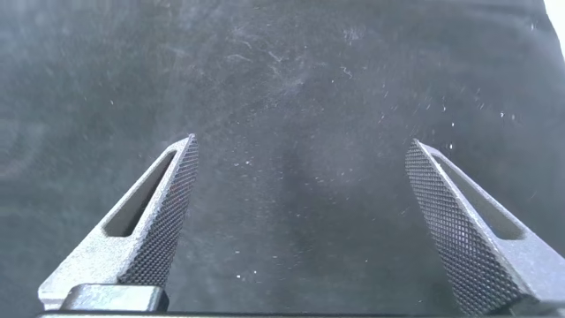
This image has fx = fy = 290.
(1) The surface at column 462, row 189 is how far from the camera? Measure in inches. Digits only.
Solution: 4.0
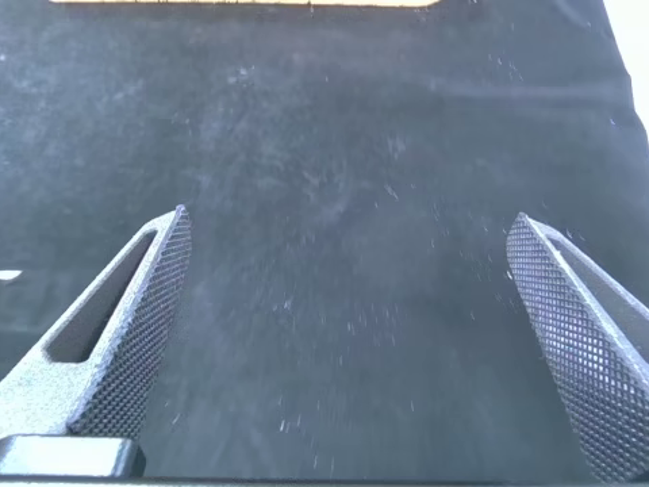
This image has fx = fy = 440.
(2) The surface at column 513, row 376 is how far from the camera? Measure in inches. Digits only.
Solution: 11.0
